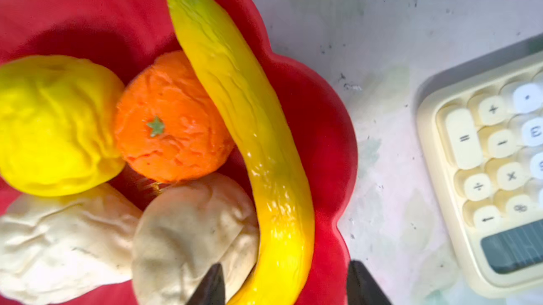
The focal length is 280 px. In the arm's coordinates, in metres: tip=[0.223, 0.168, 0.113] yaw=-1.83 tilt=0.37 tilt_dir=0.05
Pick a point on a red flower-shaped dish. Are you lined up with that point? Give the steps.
Red flower-shaped dish: pixel (50, 8)
Going straight down, the gripper lands at: (288, 225)
Gap right in the image ≈ -0.131 m
Gap up in the image ≈ 0.098 m
Image right, in the arm's axes = (cos(yaw), sin(yaw)) = (cos(-1.83), sin(-1.83)) = (-0.256, -0.967)
Image up, in the arm's axes = (-sin(yaw), cos(yaw)) = (0.967, -0.256)
Move = gap right · image right + gap up · image up = -0.131 · (-0.256, -0.967) + 0.098 · (0.967, -0.256) = (0.128, 0.102) m
Target = tip + move = (0.223, 0.168) + (0.128, 0.102) = (0.351, 0.270) m
Length of the move = √(0.128² + 0.102²) = 0.164 m
Lined up (within 0.02 m)? 0.164 ≥ 0.02, so no
